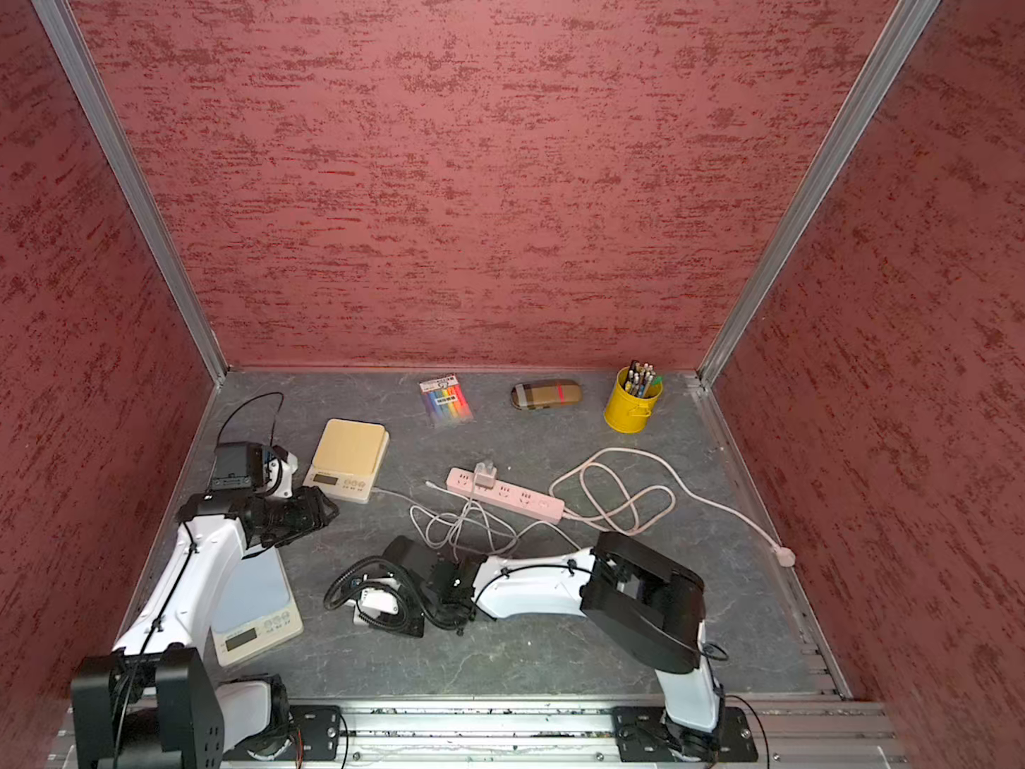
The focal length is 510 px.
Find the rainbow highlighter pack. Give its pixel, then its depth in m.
(446, 400), 1.151 m
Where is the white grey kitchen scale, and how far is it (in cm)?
(271, 617), 84.6 cm
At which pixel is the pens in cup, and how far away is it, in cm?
(640, 379), 99.2 cm
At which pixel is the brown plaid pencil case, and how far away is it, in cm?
(548, 391), 117.7 cm
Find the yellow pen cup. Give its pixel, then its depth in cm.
(626, 413), 107.1 cm
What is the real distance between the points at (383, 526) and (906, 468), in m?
0.831
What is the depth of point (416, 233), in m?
0.979
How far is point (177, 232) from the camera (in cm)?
99.0
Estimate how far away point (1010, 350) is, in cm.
60.7
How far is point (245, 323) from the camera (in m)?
1.166
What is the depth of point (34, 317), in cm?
70.2
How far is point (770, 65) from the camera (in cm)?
77.4
